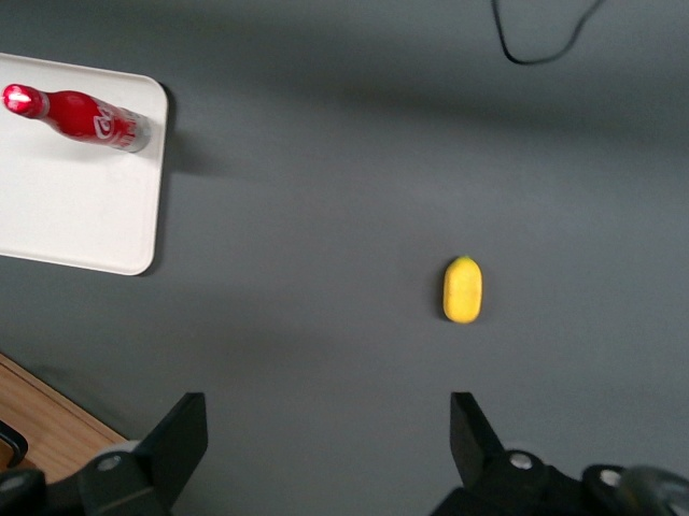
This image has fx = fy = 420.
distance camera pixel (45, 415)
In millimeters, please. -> 568
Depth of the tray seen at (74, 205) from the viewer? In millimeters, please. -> 568
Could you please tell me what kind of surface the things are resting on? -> They are resting on a plain, dark grey surface.
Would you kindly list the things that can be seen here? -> There is a red bottle on a white tray, a small yellow object, a black cable, a wooden item with a black handle, and the black gripper's jaws.
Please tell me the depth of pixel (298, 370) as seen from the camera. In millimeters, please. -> 593
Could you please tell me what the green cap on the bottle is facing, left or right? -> The cap is red, and faces left.
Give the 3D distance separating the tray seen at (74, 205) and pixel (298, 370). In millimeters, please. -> 386
